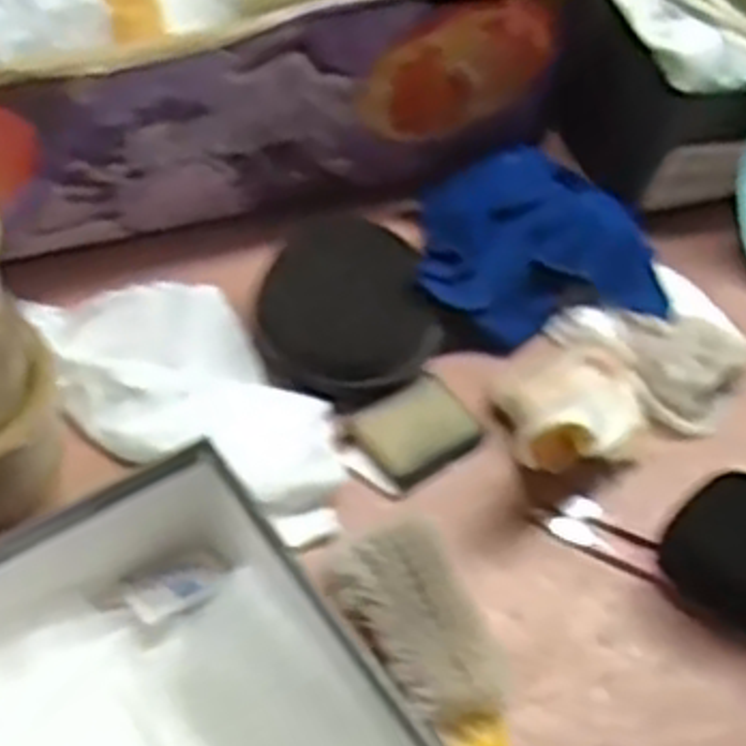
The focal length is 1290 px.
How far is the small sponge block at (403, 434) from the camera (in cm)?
63.6
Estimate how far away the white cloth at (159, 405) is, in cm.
62.8
